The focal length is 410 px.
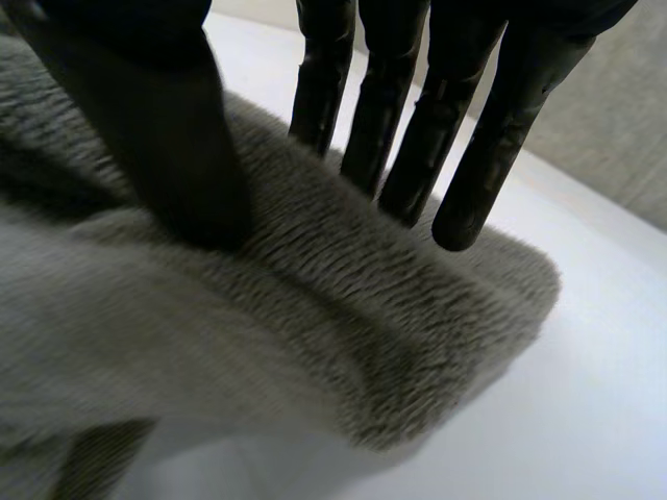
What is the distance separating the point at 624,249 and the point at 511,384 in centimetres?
26.3

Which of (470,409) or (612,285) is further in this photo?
(612,285)

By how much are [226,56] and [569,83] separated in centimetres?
42.4

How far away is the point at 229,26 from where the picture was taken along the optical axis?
583 millimetres

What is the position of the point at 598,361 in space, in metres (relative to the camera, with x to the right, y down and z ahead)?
(0.157, 0.068, 0.238)

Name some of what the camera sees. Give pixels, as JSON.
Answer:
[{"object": "towel", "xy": [314, 333]}]

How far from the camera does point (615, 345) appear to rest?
0.834 feet

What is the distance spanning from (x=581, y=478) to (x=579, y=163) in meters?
0.45

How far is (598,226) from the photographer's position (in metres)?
0.41

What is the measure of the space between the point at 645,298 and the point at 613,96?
0.29 m

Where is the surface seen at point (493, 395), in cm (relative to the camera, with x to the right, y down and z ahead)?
(8.0, 7.3, 20.1)

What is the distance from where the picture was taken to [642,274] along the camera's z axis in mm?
349

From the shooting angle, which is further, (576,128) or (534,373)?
(576,128)

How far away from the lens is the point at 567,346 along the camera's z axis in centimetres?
24.1

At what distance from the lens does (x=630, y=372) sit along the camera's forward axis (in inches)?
9.40

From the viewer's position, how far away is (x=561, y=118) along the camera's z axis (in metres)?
0.53

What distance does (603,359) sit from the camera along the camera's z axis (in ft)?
0.79

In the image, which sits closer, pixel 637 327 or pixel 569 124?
pixel 637 327
